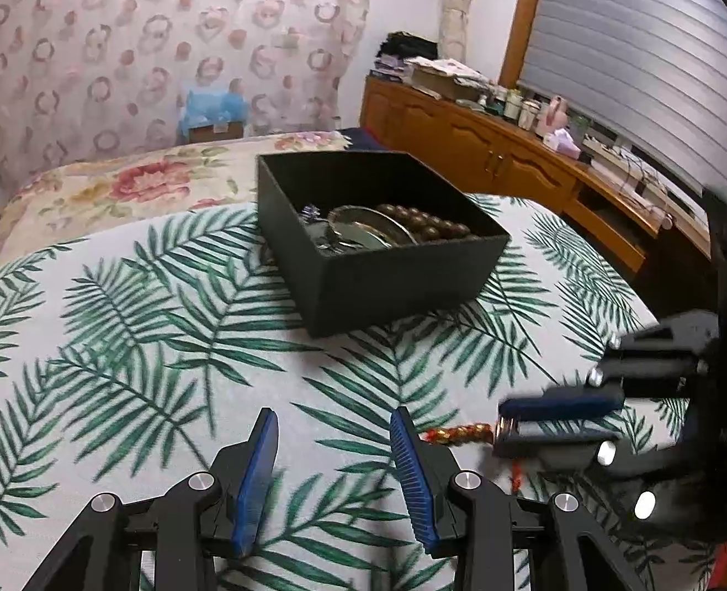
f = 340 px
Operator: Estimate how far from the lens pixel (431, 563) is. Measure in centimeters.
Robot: 10.6 cm
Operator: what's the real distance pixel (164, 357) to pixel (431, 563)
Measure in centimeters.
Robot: 16.2 cm
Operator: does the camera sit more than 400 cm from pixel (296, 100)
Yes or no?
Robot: no
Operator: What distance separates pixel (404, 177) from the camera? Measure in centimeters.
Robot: 27.2 cm
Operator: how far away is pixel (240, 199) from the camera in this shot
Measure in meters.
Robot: 0.835 m
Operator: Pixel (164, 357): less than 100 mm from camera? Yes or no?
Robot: no
